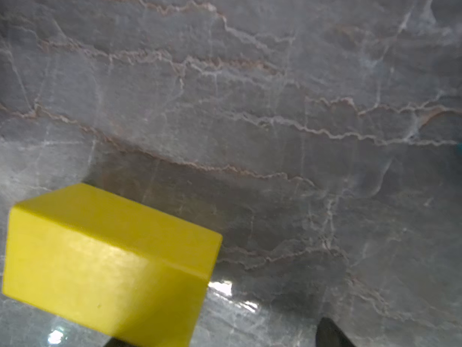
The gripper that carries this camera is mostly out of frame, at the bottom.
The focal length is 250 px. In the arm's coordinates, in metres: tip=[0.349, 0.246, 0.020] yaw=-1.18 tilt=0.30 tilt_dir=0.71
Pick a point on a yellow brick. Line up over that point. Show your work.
Yellow brick: at (111, 264)
Going straight down, the gripper lands at: (229, 315)
Offset right in the picture ≈ -0.030 m
Offset up in the picture ≈ 0.034 m
Picture right, in the arm's axes = (cos(yaw), sin(yaw)) = (cos(-1.18), sin(-1.18)) = (0.381, -0.925)
Picture up, in the arm's axes = (-sin(yaw), cos(yaw)) = (0.925, 0.381)
Move = offset right × picture right + offset up × picture up = -0.030 × (0.381, -0.925) + 0.034 × (0.925, 0.381) = (0.020, 0.041) m
Goal = tip + move = (0.349, 0.246) + (0.020, 0.041) = (0.369, 0.287) m
Distance to move = √(0.020² + 0.041²) = 0.046 m
Lined up to begin with (within 0.02 m)? 0.046 ≥ 0.02, so no
